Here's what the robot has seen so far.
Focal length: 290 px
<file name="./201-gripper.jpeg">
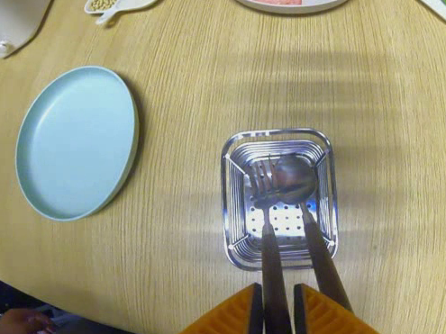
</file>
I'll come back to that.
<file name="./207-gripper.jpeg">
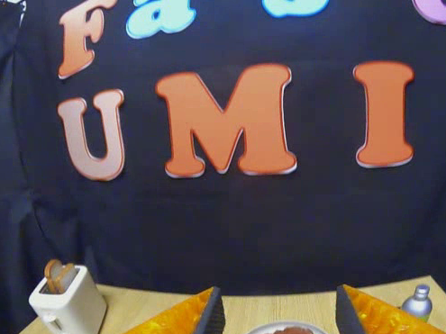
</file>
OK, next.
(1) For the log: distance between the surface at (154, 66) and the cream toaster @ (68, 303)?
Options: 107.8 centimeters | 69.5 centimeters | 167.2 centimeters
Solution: 69.5 centimeters
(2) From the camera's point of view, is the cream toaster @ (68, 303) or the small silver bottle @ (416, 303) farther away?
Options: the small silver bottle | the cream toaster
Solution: the cream toaster
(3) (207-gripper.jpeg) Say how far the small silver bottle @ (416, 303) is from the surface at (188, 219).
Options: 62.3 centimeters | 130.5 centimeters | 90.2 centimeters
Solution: 62.3 centimeters
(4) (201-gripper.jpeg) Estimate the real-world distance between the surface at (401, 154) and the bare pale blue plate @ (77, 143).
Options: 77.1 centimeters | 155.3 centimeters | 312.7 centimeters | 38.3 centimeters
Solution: 38.3 centimeters
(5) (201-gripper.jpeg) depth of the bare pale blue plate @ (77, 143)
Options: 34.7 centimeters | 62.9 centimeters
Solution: 34.7 centimeters
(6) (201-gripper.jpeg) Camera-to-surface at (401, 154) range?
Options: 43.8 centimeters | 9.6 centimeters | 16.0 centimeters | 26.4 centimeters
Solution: 26.4 centimeters
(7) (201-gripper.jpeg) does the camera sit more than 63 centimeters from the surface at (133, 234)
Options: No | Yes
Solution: No
